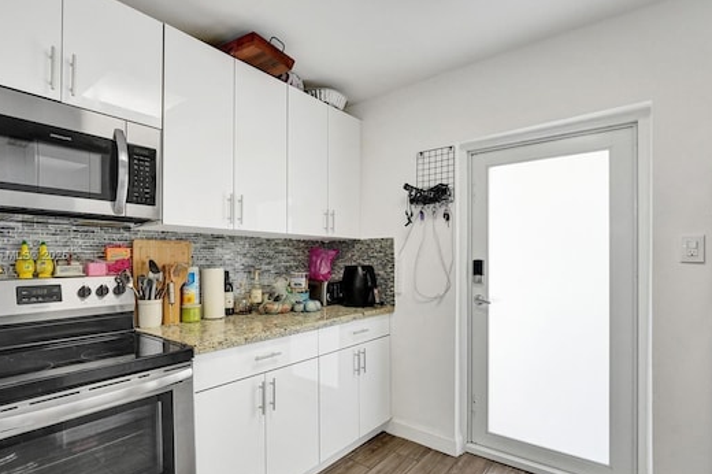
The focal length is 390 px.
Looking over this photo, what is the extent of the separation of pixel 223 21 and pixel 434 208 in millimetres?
1604

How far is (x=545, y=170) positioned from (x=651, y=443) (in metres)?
1.46

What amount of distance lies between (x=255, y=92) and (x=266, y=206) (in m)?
0.62

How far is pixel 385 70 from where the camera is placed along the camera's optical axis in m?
2.54

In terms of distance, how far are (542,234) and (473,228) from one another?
1.33 feet

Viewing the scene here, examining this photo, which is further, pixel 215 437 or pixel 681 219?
pixel 681 219

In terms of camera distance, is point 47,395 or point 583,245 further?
point 583,245

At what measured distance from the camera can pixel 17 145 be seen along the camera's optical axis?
1361mm

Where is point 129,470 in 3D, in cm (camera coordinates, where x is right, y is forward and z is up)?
(-80, 130, -83)

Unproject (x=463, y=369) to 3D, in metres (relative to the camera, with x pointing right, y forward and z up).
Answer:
(0.68, 2.52, -0.85)

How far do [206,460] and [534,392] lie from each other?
6.00 ft

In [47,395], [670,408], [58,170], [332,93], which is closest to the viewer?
[47,395]

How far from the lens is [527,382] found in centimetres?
234

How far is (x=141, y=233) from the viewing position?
198 cm

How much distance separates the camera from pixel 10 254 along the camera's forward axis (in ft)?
5.06

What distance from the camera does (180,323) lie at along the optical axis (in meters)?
1.96

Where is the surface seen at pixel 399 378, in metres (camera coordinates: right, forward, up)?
(0.29, 2.71, -0.99)

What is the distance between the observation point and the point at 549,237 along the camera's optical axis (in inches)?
91.1

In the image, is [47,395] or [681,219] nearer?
[47,395]

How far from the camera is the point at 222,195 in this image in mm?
1975

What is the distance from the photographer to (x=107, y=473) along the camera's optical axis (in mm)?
1244

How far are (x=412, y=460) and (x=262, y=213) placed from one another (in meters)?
1.74

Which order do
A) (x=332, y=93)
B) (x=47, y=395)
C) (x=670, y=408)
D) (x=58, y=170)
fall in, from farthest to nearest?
1. (x=332, y=93)
2. (x=670, y=408)
3. (x=58, y=170)
4. (x=47, y=395)
